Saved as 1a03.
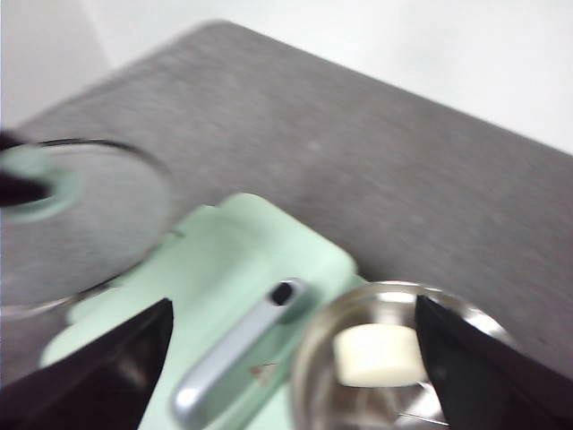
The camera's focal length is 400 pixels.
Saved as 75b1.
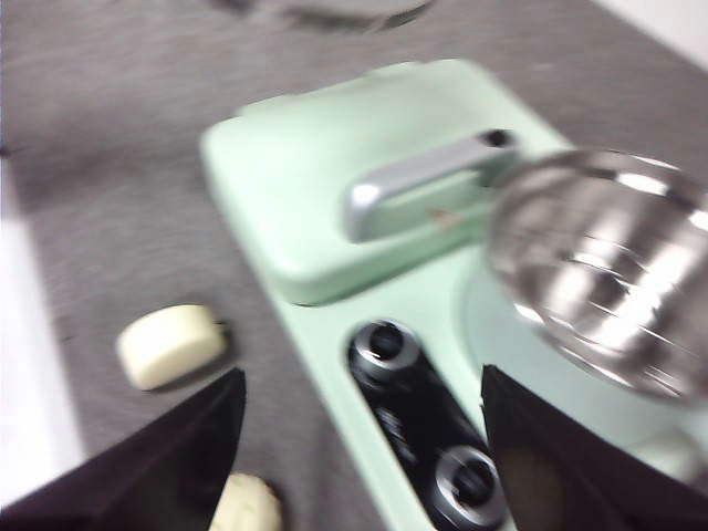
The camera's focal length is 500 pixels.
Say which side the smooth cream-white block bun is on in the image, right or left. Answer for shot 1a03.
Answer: Right
